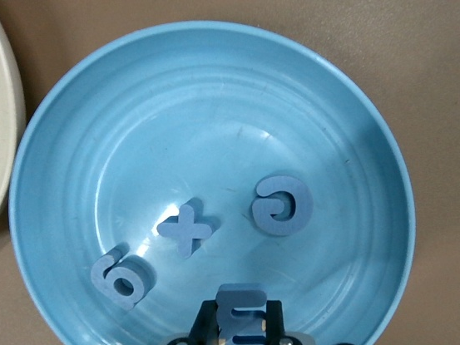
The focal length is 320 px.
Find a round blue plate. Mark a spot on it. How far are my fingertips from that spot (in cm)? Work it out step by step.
Where the fingertips would meet: at (240, 318), depth: about 16.4 cm
Round blue plate: at (183, 111), depth: about 16.6 cm
Forward = object depth - fingertip depth = 16.6 - 16.4 = 0.2 cm
Right of the fingertips: about -3.0 cm
Down from the fingertips: about -10.6 cm
Straight-line distance = sqrt(forward^2 + right^2 + down^2) = sqrt(0.2^2 + (-3.0)^2 + (-10.6)^2) = 11.0 cm
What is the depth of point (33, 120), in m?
0.147
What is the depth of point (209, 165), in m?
0.173
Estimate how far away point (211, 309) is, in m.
0.147
